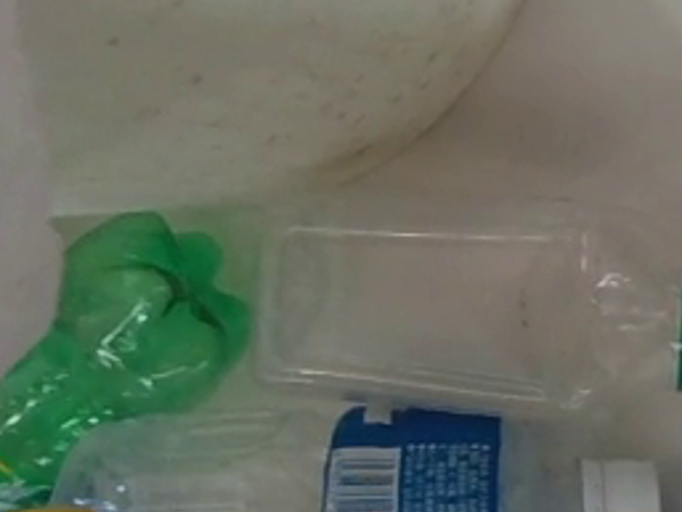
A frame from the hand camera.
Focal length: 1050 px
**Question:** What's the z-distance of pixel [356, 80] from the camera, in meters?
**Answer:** 0.251

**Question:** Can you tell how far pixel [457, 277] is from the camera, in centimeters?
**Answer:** 26.6

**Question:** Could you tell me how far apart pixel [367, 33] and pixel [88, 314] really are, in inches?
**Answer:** 5.2

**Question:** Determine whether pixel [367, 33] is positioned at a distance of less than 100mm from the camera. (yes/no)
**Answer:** No

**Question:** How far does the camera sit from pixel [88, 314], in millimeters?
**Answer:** 315

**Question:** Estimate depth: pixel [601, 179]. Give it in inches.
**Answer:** 12.1

